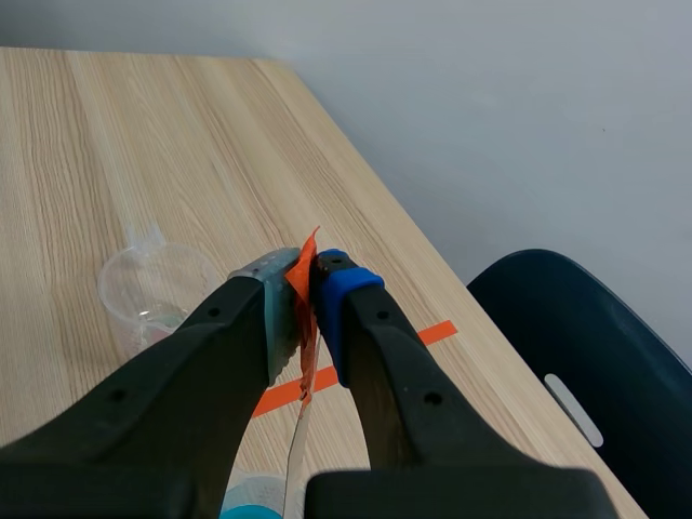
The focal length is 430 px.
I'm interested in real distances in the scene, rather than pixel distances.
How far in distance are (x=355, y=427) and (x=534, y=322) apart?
1.067 ft

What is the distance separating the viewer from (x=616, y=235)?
1111 millimetres

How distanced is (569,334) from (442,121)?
54.4cm

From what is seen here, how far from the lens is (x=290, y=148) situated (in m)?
0.687

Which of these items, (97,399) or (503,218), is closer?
(97,399)

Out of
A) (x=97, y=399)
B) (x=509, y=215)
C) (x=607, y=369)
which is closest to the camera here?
(x=97, y=399)

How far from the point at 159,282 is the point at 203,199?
0.477ft

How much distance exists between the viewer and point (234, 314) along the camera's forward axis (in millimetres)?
89

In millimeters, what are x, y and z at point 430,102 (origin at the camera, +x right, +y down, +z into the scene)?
(167, -330, 900)

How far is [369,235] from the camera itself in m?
0.613

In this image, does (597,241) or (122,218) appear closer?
(122,218)

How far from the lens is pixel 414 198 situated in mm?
1088

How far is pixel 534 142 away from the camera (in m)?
0.941

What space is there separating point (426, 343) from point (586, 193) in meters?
0.746

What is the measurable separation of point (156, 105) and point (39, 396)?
0.467m

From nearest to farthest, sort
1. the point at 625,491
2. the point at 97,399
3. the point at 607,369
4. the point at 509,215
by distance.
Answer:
the point at 97,399 → the point at 625,491 → the point at 607,369 → the point at 509,215

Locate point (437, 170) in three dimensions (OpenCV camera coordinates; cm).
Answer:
(20.5, -20.9, 102.1)

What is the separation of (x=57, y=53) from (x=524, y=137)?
89.7cm

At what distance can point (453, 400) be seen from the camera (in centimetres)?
6.5

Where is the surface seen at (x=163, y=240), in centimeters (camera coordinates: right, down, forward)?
(-22.2, -1.9, 49.7)

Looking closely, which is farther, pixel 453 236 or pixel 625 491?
pixel 453 236

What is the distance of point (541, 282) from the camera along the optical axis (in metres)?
0.599

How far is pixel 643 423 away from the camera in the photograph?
51.9 cm
